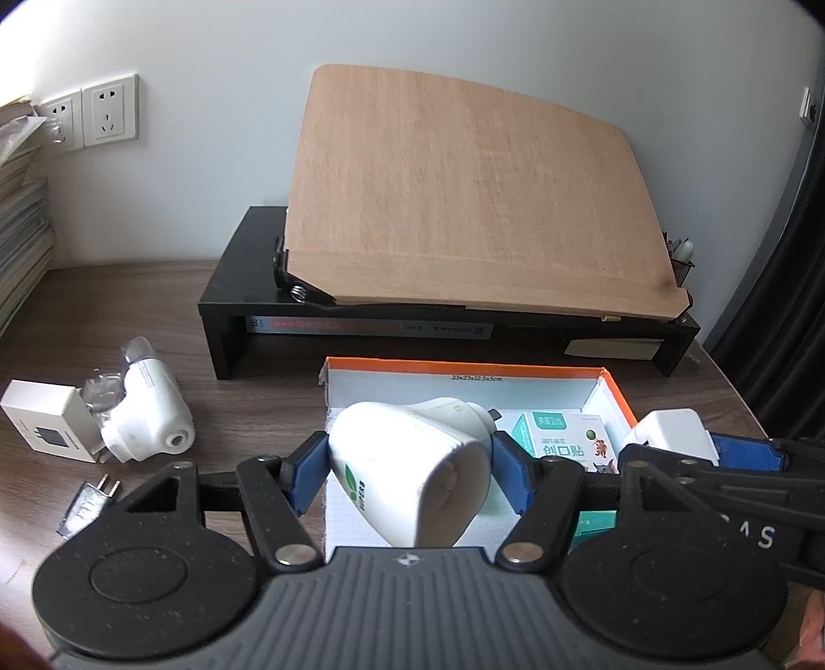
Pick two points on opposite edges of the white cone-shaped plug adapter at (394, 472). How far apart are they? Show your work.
Physical size: about 5.4 cm
Endpoints: (333, 472), (491, 472)
Apparent size = 491 - 333 = 158 px
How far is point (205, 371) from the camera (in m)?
0.29
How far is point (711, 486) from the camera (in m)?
0.08
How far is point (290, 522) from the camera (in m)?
0.07
